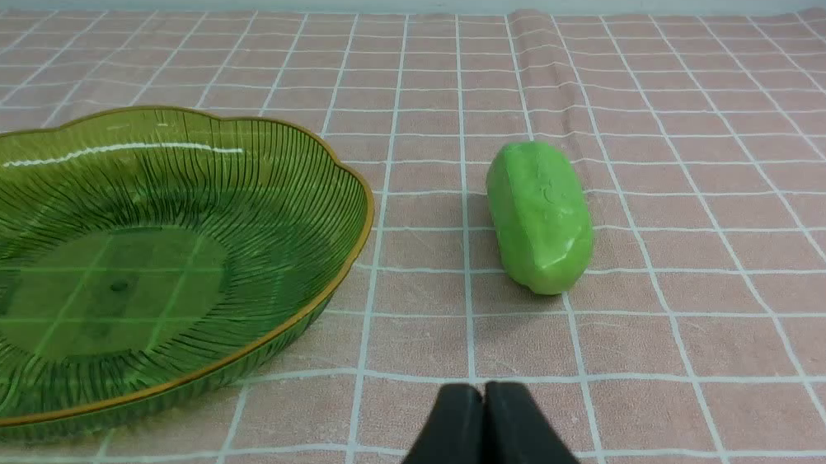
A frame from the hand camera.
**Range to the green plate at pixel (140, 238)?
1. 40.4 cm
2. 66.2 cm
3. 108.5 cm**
1

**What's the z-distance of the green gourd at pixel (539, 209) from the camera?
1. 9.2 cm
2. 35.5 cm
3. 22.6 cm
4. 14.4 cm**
2

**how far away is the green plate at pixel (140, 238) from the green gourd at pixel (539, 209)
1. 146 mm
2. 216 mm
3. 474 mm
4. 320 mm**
2

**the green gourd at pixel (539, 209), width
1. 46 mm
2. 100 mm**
1

